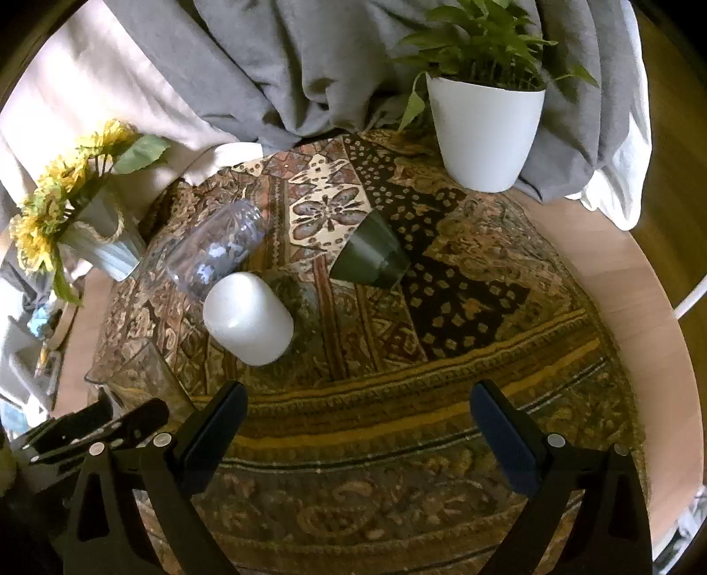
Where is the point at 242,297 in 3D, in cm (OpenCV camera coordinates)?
(-8.7, -0.4, 19.7)

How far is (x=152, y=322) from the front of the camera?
11.04 inches

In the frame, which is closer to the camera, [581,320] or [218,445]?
[218,445]

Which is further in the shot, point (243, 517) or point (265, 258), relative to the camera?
point (265, 258)

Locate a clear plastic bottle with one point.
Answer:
(212, 252)

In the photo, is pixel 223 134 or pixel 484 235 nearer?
pixel 484 235

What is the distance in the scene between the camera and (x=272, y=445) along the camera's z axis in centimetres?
19.0

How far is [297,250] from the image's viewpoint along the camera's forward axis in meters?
0.289

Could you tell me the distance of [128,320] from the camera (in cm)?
29.4

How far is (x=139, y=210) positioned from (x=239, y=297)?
1.220 feet

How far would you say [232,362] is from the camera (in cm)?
23.4

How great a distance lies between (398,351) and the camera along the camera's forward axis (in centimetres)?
21.5

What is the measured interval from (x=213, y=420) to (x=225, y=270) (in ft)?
0.777

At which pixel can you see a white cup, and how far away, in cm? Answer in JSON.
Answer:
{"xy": [248, 319], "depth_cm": 19.1}

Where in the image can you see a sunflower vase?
(97, 239)

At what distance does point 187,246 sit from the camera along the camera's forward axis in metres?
0.251

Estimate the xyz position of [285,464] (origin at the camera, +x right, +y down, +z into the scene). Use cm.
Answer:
(-5.4, 12.5, 18.0)

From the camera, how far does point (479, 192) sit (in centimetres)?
29.1

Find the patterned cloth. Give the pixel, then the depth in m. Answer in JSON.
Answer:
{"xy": [442, 354], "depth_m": 0.206}

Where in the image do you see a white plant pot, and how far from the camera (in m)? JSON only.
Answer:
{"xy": [486, 133], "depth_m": 0.217}

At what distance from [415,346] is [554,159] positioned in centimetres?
28.7

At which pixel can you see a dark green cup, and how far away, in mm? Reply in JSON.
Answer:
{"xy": [371, 257], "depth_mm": 213}

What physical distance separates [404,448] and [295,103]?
428 mm
